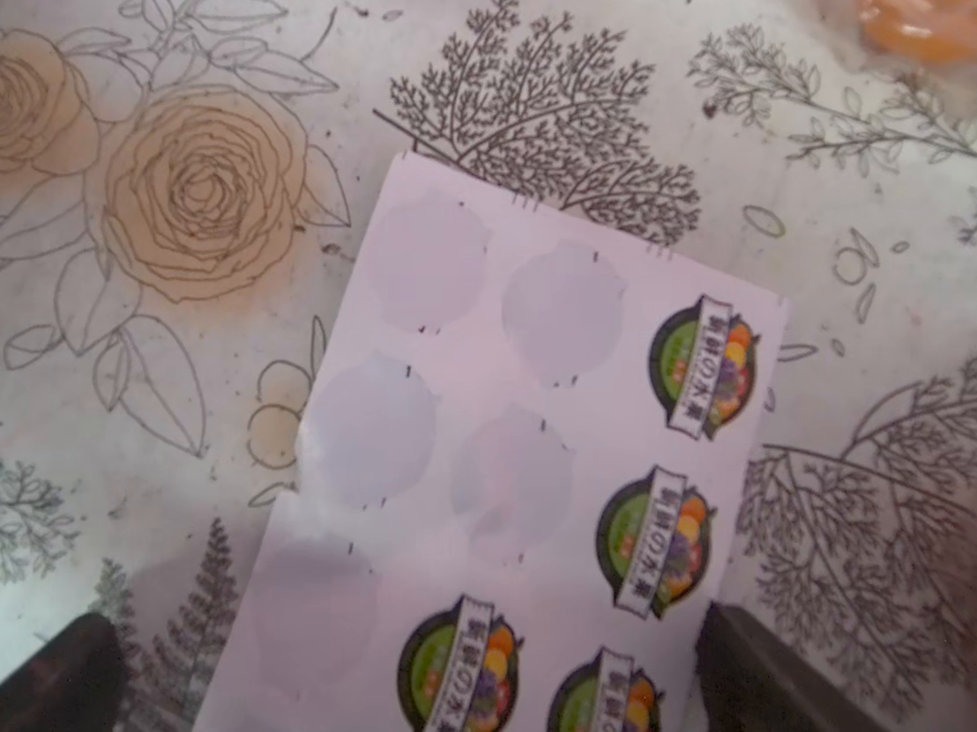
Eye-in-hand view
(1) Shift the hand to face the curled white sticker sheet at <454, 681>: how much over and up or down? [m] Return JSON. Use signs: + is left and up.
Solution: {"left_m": -0.007, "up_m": -0.008}
